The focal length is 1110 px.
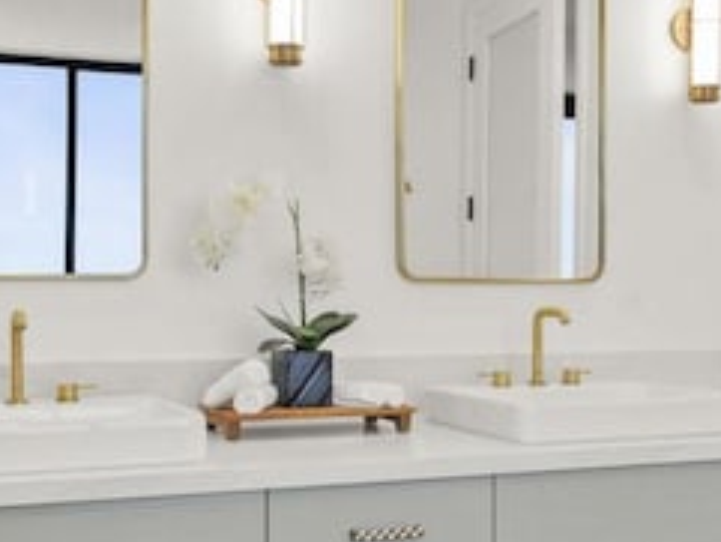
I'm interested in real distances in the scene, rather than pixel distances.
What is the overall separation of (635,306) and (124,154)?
1.37 metres

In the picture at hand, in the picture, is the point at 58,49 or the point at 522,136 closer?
the point at 58,49

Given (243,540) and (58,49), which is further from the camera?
(58,49)

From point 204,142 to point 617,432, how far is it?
107 cm

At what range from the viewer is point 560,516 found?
6.88ft

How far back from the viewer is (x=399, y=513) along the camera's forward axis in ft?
6.44

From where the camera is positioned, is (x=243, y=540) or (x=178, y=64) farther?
(x=178, y=64)

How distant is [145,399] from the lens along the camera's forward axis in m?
2.25

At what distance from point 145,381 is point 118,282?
0.72ft

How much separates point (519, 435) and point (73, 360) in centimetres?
93

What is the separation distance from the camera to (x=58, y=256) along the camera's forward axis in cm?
231

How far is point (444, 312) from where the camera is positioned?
2.68m

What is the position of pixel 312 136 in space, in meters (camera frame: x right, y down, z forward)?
(-0.11, -0.31, 2.55)

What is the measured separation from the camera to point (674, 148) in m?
2.97

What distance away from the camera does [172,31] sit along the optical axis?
7.91 feet

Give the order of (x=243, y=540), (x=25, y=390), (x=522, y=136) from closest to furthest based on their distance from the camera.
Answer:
(x=243, y=540)
(x=25, y=390)
(x=522, y=136)

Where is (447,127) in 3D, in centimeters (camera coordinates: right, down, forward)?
(20, -34, 265)

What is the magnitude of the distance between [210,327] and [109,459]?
69cm

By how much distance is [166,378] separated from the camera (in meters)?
2.37

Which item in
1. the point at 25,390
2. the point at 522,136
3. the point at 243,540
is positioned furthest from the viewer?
the point at 522,136

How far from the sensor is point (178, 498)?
1.80m

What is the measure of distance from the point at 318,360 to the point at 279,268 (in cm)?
30

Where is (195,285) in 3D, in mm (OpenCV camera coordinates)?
(-365, 33, 2428)
